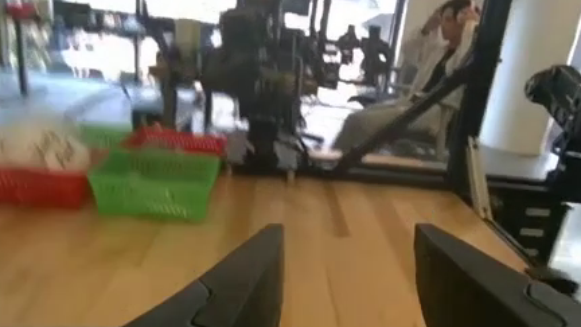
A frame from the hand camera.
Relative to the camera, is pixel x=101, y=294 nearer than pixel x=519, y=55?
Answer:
yes
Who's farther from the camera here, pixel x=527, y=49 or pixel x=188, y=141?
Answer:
My answer is pixel x=527, y=49.
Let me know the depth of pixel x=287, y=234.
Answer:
Looks like 571 millimeters.
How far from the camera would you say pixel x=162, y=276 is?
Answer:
Close to 455 millimeters.
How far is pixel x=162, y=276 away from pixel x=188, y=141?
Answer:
Straight line: 335 millimeters.
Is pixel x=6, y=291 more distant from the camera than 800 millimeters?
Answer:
no
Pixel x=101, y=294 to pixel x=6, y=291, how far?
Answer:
I get 82 millimeters.
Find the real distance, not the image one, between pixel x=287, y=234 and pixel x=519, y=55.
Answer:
About 3869 millimeters.
